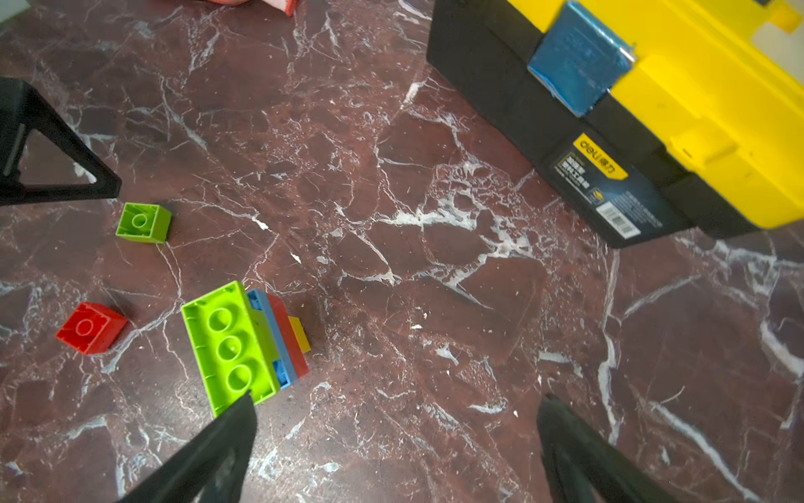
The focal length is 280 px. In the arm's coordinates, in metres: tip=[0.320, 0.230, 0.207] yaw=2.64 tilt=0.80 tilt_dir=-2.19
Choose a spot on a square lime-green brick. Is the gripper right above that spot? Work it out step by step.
Square lime-green brick: pixel (143, 224)
Going straight down, the gripper lands at: (374, 370)
Error right in the image: about -0.229 m
Error up in the image: about 0.124 m
Image right, in the arm's axes = (cos(yaw), sin(yaw)) = (cos(2.64), sin(2.64)) = (-0.877, 0.481)
Image up, in the arm's axes = (-sin(yaw), cos(yaw)) = (-0.481, -0.877)
Move = error right * image right + error up * image up = -0.229 * (-0.877, 0.481) + 0.124 * (-0.481, -0.877) = (0.141, -0.219) m
Target = tip + move = (0.320, 0.230) + (0.141, -0.219) = (0.461, 0.011) m
Length of the move = sqrt(0.141^2 + (-0.219)^2) = 0.260 m
Lined up (within 0.02 m)? 0.260 >= 0.02, so no
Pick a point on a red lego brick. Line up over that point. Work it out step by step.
Red lego brick: pixel (93, 325)
Going straight down, the gripper lands at: (374, 370)
Error right in the image: about -0.248 m
Error up in the image: about 0.034 m
Image right, in the arm's axes = (cos(yaw), sin(yaw)) = (cos(2.64), sin(2.64)) = (-0.877, 0.481)
Image up, in the arm's axes = (-sin(yaw), cos(yaw)) = (-0.481, -0.877)
Move = error right * image right + error up * image up = -0.248 * (-0.877, 0.481) + 0.034 * (-0.481, -0.877) = (0.201, -0.149) m
Target = tip + move = (0.320, 0.230) + (0.201, -0.149) = (0.521, 0.081) m
Length of the move = sqrt(0.201^2 + (-0.149)^2) = 0.250 m
Lined up before the move (within 0.02 m)? 0.250 >= 0.02, so no
